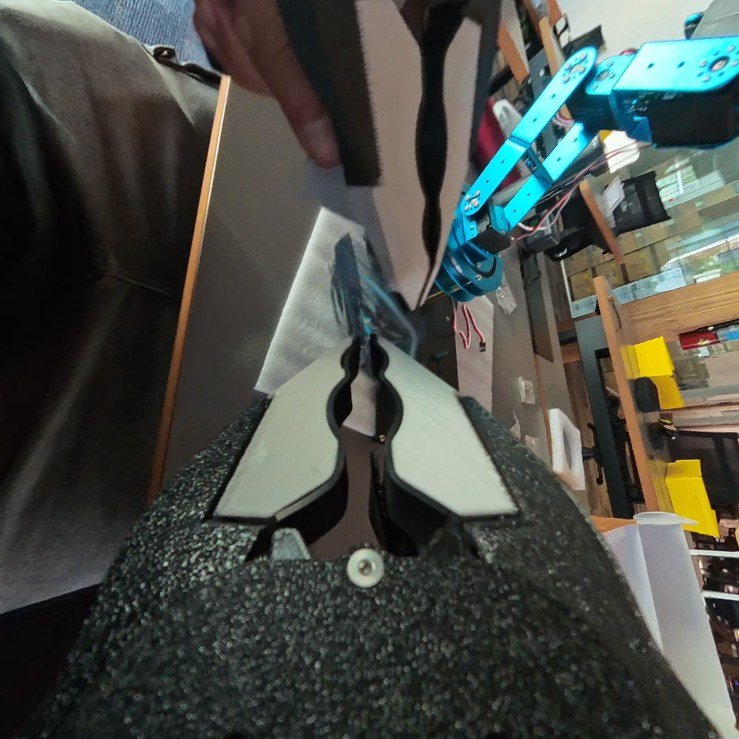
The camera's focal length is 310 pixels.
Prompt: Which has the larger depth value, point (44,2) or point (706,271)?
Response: Point (706,271) is the farther one.

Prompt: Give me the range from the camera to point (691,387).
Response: Somewhere near 4.673 m.

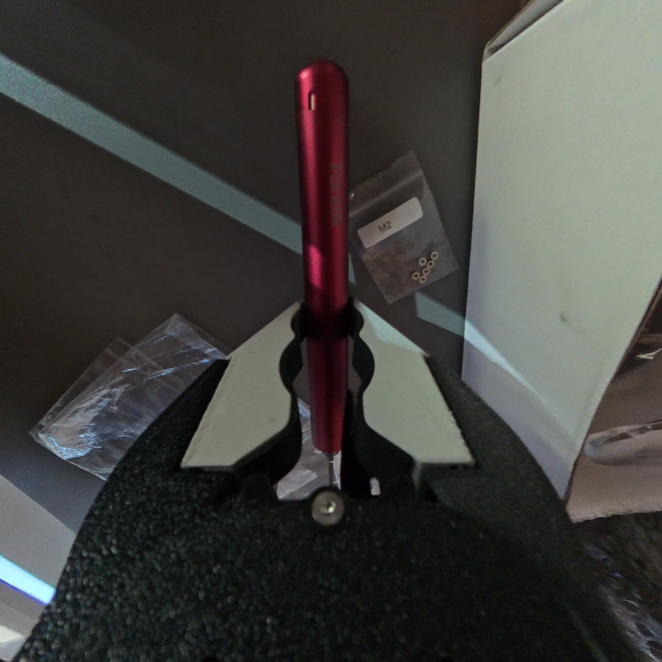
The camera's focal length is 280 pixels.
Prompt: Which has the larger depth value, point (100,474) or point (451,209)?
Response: Point (100,474) is the farther one.

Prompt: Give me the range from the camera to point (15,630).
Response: Somewhere near 1.127 m.

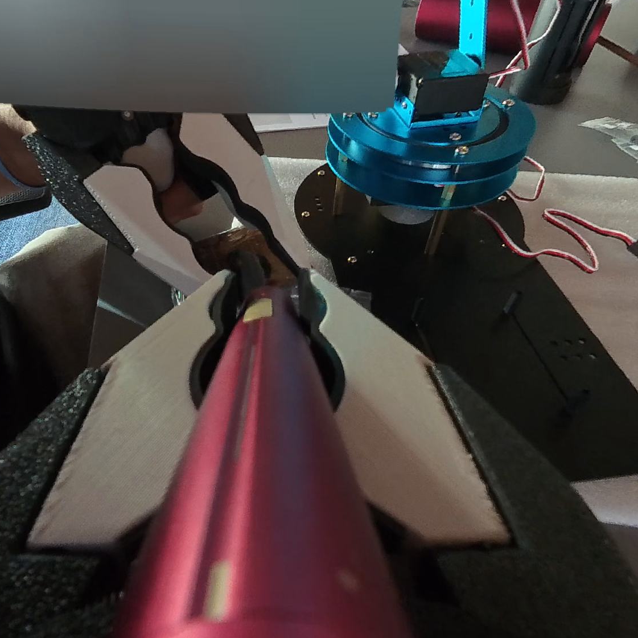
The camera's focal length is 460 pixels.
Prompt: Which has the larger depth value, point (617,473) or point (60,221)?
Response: Point (60,221) is the farther one.

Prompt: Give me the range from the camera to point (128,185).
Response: Somewhere near 0.200 m.

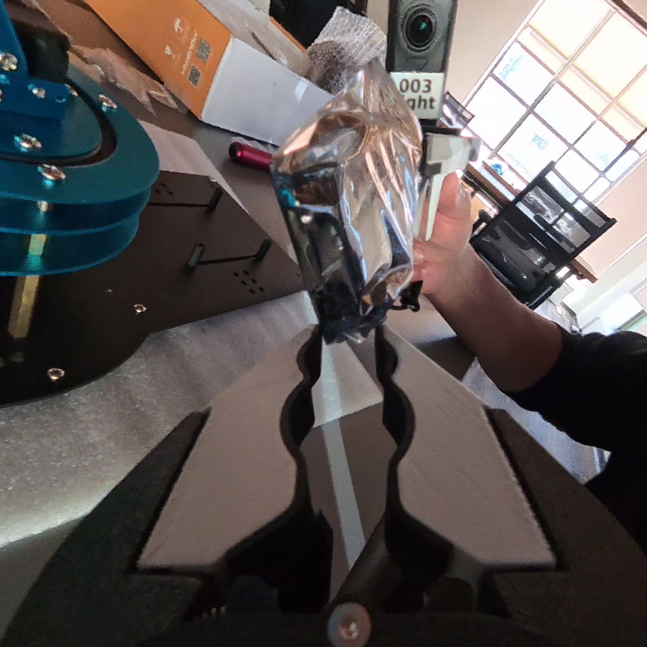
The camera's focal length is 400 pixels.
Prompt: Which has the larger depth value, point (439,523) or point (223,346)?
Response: Point (223,346) is the farther one.

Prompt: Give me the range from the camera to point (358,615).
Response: Somewhere near 0.049 m.

